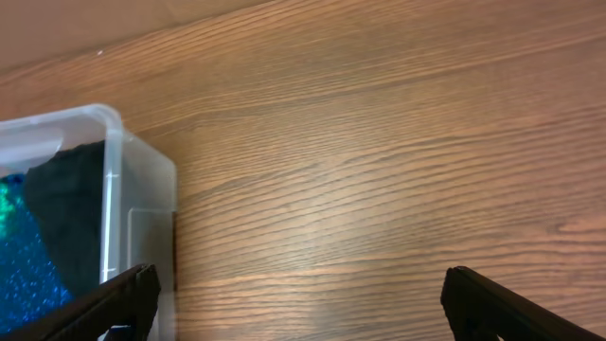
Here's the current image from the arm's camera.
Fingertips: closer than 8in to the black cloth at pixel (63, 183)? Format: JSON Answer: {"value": false}
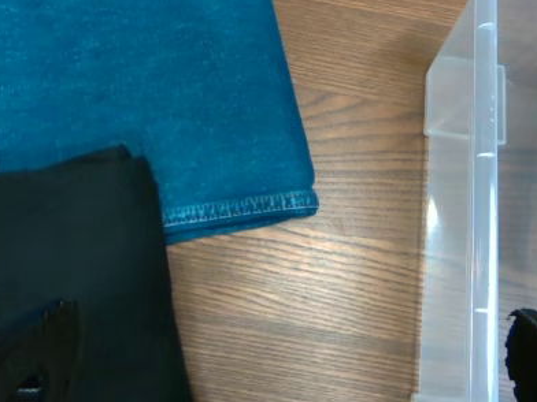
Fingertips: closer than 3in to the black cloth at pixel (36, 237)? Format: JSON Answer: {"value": false}
